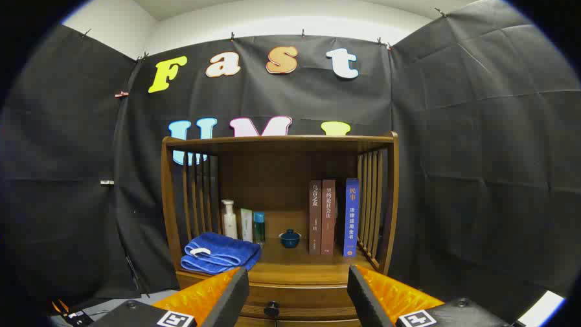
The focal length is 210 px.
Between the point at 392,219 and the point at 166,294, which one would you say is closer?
the point at 392,219

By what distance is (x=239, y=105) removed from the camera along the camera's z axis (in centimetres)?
117.9

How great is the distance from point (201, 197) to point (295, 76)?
3.178 feet

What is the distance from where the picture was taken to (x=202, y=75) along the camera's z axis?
1.210 m

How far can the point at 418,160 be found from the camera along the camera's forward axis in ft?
3.164

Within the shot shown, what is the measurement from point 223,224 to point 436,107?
3.852ft

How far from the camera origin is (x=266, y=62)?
120.9cm

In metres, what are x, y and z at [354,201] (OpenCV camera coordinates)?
(0.185, 0.124, 0.581)

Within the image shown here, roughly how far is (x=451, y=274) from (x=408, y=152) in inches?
29.92

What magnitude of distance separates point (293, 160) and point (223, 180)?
0.290m

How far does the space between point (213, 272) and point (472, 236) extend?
3.081 ft

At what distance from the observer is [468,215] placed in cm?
61.4

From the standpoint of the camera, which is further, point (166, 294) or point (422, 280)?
point (166, 294)

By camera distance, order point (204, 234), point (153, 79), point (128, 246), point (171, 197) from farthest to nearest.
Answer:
point (153, 79) > point (128, 246) > point (204, 234) > point (171, 197)

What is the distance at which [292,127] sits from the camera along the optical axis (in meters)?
1.144

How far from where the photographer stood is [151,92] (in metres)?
1.192

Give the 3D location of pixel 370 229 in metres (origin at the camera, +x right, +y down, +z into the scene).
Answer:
(0.232, 0.215, 0.553)

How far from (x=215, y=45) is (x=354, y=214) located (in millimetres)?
1521

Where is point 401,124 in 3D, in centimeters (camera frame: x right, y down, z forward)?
(63.8, -28.0, 109.4)

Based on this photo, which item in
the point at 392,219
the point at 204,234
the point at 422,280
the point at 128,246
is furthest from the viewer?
the point at 128,246

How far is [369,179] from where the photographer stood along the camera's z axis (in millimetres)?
599

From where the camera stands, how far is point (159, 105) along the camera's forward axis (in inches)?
46.62

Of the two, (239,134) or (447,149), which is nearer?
(447,149)
